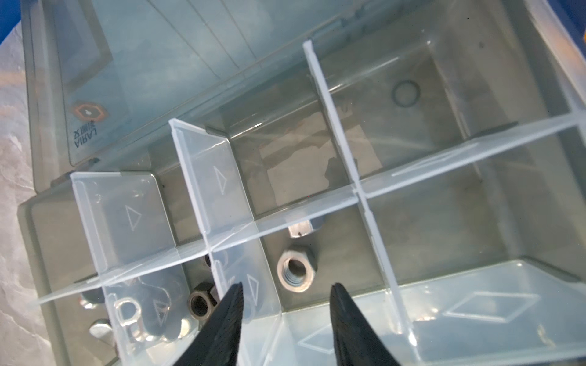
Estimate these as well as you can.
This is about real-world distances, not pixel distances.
Operator: Work out how far the spot at pixel (x=327, y=268) is from the spot at pixel (x=410, y=261). Spell it out.
Robot: Five centimetres.
Operator: Please estimate how far the spot at pixel (x=478, y=113) lies from the spot at pixel (x=382, y=73). Spell it out.
Robot: Five centimetres.
Operator: Measure the spot at pixel (x=423, y=80) to the spot at pixel (x=60, y=279), straight line. Spell it out.
Robot: Thirty-six centimetres.
